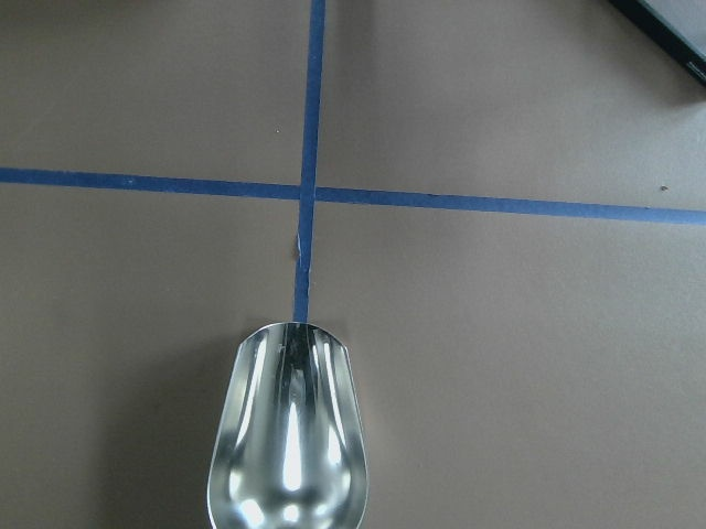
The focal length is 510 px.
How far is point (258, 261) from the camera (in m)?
0.347
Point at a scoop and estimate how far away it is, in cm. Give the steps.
Pixel: (290, 441)
Opposite edges: (220, 425), (361, 425)
Size in pixels = 361 - 220 = 141 px
Real size ≈ 8.9 cm
Depth = focal length * real size / size in pixels = 510 * 8.9 / 141 = 32.2 cm
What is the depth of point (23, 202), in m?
0.336
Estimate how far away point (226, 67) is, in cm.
34.7
